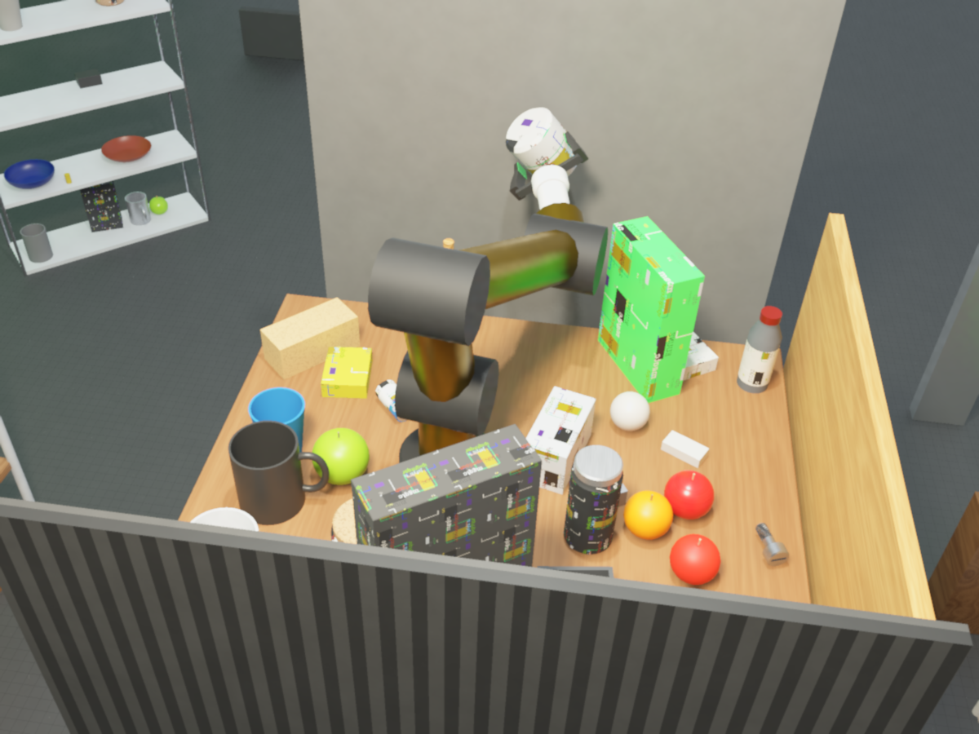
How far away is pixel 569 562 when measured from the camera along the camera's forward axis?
1.295 metres

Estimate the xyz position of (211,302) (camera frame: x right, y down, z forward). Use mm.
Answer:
(-833, -194, 3035)

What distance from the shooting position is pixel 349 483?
1.366m

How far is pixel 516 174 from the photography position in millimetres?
1621

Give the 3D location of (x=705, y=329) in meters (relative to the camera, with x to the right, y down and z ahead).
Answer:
(0.411, -0.072, 1.930)

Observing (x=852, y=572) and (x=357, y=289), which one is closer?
(x=852, y=572)

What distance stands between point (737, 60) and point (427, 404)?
76.9cm

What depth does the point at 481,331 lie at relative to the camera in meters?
1.639

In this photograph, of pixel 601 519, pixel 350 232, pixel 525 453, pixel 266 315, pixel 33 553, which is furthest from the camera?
pixel 266 315

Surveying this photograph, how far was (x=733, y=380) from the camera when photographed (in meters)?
1.568

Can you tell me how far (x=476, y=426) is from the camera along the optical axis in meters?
1.264

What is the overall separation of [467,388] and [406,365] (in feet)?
0.278

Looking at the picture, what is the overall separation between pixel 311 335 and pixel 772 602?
893 millimetres

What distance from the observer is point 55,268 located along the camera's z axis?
3.136m

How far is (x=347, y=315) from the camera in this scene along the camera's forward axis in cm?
156.4

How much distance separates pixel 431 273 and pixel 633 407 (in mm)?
477

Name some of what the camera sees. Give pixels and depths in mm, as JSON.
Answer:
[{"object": "jar", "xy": [593, 499], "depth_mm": 1229}]

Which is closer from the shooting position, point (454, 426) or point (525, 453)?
point (525, 453)
